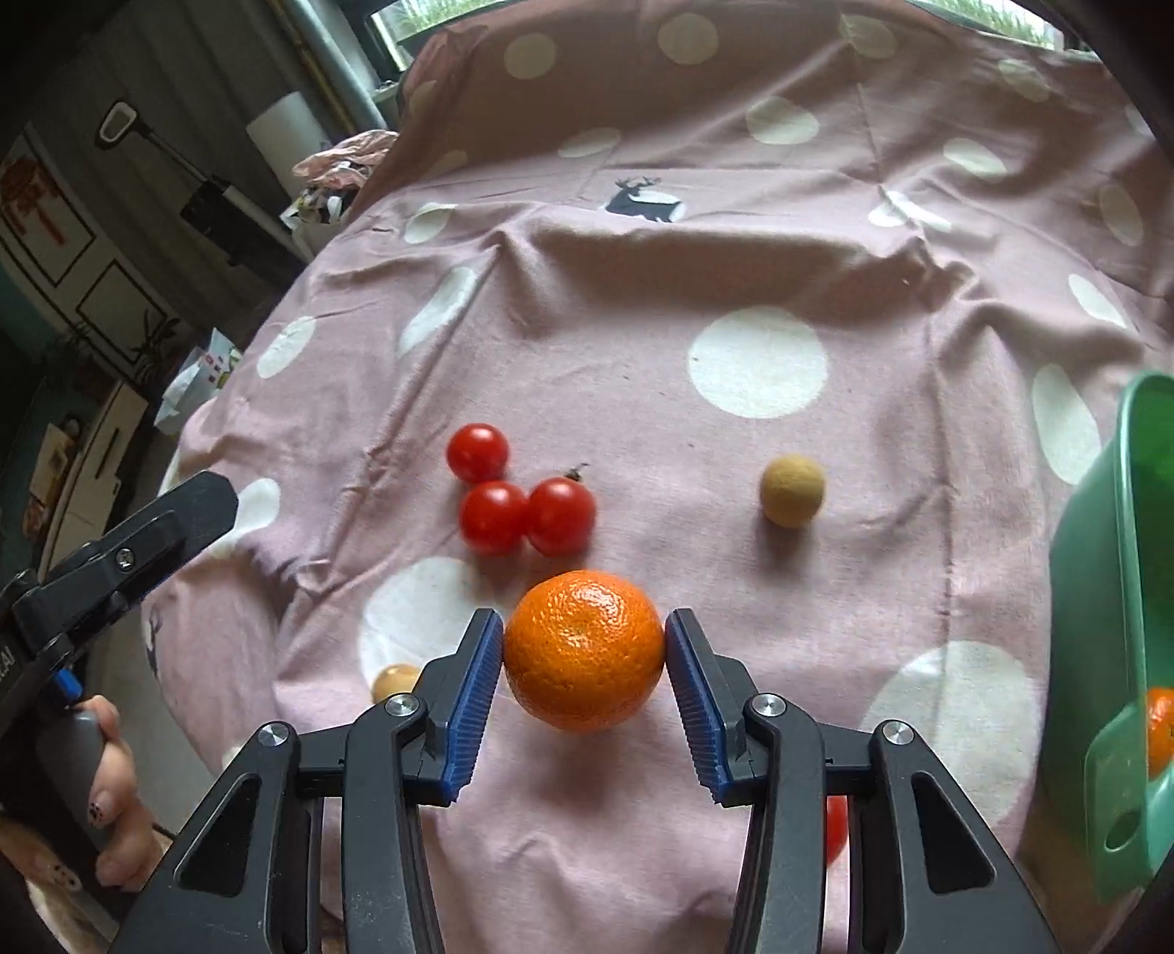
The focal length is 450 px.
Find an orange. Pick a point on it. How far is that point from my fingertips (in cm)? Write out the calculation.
Where the fingertips would meet: pixel (589, 628), depth ≈ 12.9 cm
Orange: pixel (585, 637), depth ≈ 11.0 cm
Ahead = object depth − fingertip depth = 11.0 − 12.9 = -1.9 cm
Right of the fingertips ≈ -0.1 cm
Down from the fingertips ≈ -0.3 cm
Straight-line distance = √(ahead² + right² + down²) = √((-1.9)² + (-0.1)² + (-0.3)²) = 1.9 cm
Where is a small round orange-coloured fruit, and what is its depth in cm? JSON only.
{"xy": [401, 677], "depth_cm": 15.0}
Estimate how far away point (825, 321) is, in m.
0.20
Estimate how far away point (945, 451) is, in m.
0.14
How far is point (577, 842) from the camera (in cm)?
10.6
